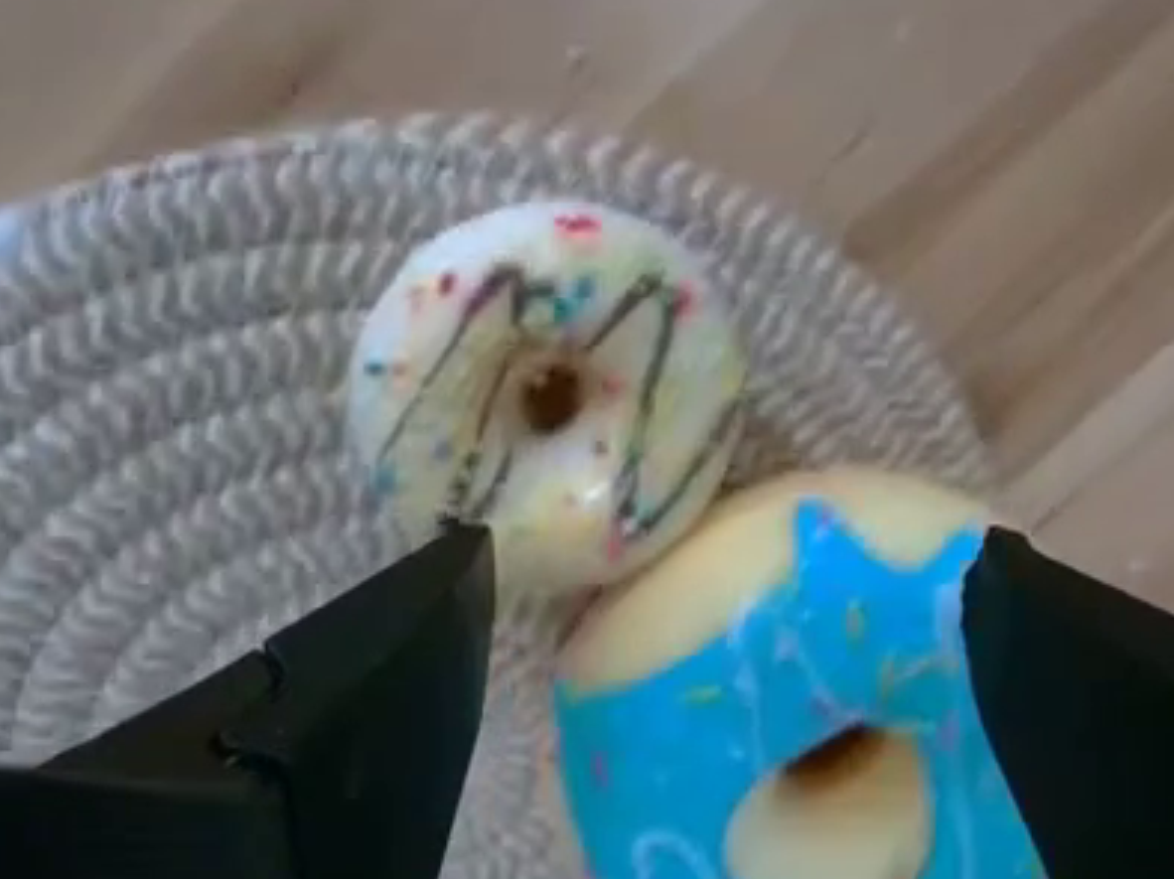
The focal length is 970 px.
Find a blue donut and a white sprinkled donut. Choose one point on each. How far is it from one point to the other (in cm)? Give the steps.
Blue donut: at (838, 659), depth ~ 11.8 cm
White sprinkled donut: at (546, 359), depth ~ 11.0 cm
Gap across the image ~ 5.0 cm
Depth gap = 11.8 - 11.0 = 0.8 cm
Total distance = sqrt(gap across the image**2 + depth gap**2) = sqrt(5.0**2 + 0.8**2) = 5.1 cm
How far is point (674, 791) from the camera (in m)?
0.116
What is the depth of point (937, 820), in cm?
13.2
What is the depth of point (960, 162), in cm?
14.3
